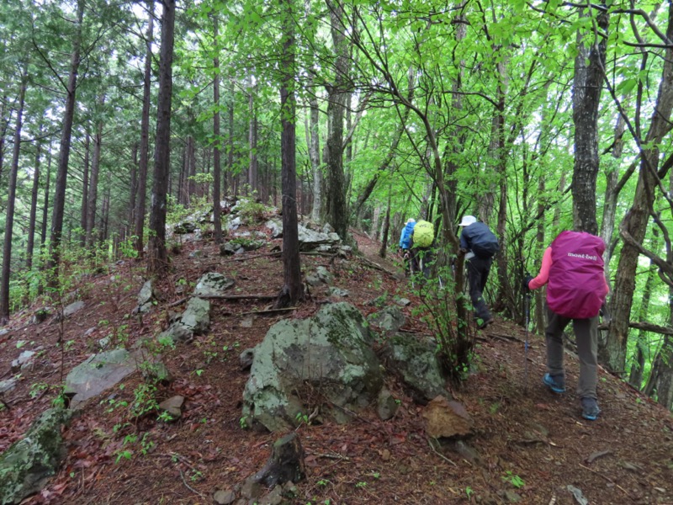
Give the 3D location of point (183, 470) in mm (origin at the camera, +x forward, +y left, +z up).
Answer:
(2725, 1365, -1952)

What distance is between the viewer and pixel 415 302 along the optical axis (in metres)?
5.76

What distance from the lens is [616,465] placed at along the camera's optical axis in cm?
282

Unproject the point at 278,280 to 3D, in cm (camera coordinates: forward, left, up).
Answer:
(658, 126, -61)

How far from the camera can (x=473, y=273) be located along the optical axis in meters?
5.51

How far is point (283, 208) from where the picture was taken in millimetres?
5156

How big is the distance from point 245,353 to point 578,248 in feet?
14.0

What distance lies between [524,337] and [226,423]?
5306 mm

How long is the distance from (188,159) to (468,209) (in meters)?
19.9

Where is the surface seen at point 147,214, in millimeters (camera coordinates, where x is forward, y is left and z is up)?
(15906, 9856, 1998)

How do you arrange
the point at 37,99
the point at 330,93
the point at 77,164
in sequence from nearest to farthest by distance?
the point at 330,93, the point at 37,99, the point at 77,164

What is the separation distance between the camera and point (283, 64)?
12.3 ft

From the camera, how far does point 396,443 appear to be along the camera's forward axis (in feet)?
9.54

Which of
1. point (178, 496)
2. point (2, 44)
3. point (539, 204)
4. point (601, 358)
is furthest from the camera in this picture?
point (2, 44)

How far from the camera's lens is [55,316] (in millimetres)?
7480

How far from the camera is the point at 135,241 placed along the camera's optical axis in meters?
8.73

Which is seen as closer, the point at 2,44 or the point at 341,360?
the point at 341,360

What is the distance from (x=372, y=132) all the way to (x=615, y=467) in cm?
993

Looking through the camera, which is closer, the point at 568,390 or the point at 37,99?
the point at 568,390

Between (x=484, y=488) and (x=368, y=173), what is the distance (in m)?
8.21

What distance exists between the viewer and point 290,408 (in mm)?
3174

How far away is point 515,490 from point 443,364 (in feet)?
4.48

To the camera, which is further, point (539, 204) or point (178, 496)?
point (539, 204)
